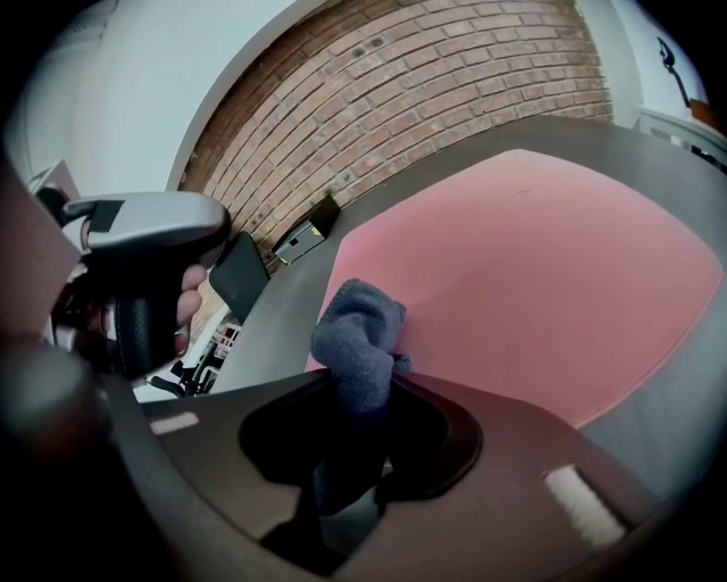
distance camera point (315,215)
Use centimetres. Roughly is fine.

50 cm

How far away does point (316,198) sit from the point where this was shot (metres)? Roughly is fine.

0.65 m

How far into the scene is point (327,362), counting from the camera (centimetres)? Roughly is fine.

9 cm

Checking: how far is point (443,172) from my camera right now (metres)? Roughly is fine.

0.34 m

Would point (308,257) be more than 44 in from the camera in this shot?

no

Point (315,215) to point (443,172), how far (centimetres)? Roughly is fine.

38 cm

